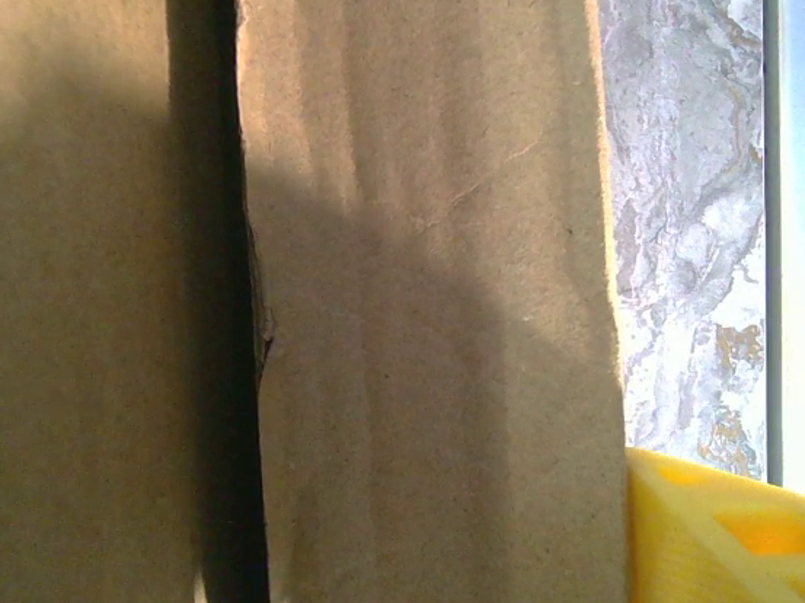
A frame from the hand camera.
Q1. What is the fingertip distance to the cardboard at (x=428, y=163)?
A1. approximately 54 millimetres

